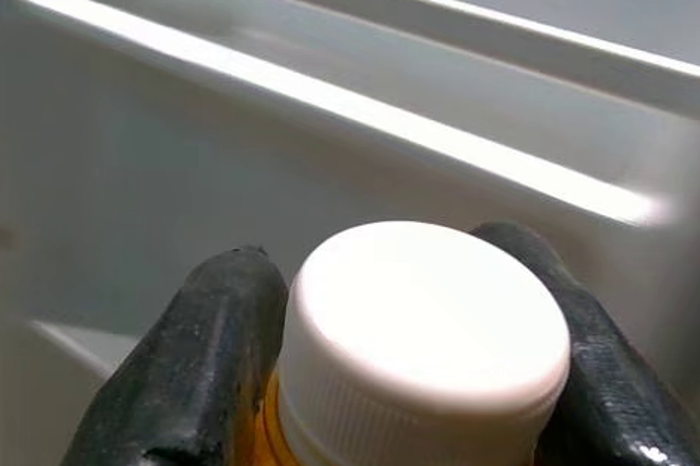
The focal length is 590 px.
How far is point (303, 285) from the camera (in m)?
0.065
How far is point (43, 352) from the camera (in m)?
0.410
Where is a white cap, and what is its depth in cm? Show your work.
Location: (423, 365)
Edge pixels: (287, 315), (541, 430)
Apparent size = sqrt((541 - 287)^2 + (430 - 315)^2) = 279 px
Physical size: about 2.8 cm
Distance from the camera = focal length * physical size / apparent size = 590 * 2.8 / 279 = 5.9 cm
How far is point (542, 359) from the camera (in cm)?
5.9
